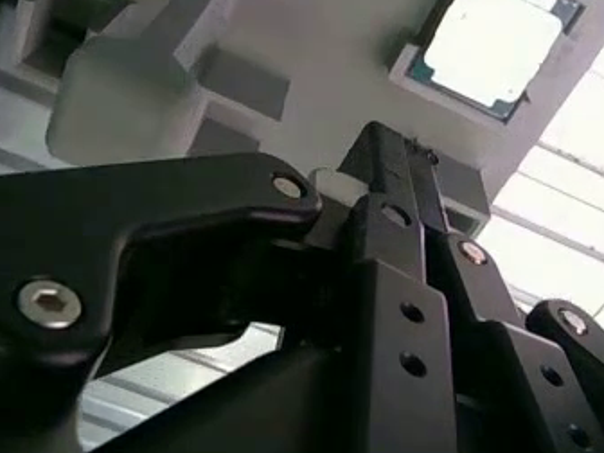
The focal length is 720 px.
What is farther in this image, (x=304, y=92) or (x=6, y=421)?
(x=304, y=92)

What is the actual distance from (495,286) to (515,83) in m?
0.175

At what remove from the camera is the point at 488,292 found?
11.9cm

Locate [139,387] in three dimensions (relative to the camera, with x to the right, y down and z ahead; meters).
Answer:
(-0.094, 0.093, 0.422)

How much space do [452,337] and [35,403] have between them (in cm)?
6.5

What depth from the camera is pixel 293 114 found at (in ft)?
1.011

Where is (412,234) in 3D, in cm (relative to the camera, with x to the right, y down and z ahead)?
(1.9, 0.1, 12.4)

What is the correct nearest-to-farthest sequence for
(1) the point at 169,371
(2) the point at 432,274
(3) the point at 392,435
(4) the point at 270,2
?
(3) the point at 392,435 → (2) the point at 432,274 → (4) the point at 270,2 → (1) the point at 169,371

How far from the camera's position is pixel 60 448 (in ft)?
0.241

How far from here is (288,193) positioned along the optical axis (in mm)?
117

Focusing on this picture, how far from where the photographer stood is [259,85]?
287 mm

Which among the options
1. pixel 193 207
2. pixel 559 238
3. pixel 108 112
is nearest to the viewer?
pixel 193 207

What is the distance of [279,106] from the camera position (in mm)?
279

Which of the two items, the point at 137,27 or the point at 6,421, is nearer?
the point at 6,421

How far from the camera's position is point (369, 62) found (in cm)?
29.2

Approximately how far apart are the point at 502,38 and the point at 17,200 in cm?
22.3

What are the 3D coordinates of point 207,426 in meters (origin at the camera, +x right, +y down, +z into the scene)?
(-0.010, 0.021, 0.074)

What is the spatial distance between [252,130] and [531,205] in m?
0.135

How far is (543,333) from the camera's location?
0.118 m

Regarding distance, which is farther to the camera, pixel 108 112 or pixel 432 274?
pixel 108 112

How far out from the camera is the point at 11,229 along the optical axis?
82mm

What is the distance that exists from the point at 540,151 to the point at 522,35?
0.068 meters
